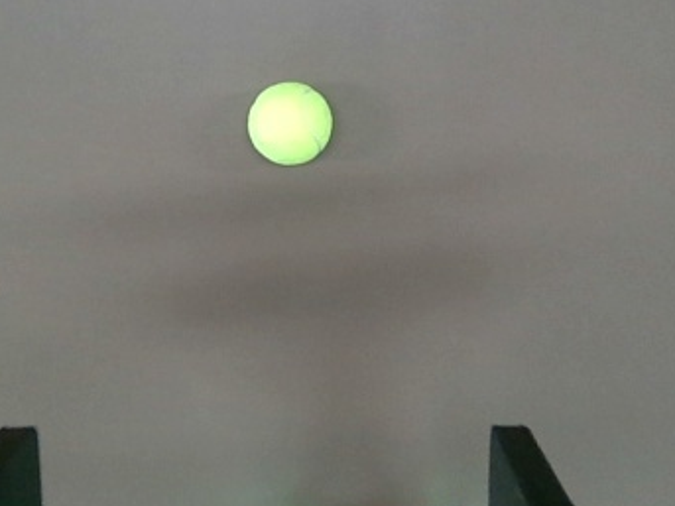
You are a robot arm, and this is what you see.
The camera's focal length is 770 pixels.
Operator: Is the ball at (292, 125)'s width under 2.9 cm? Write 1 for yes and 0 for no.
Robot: 0
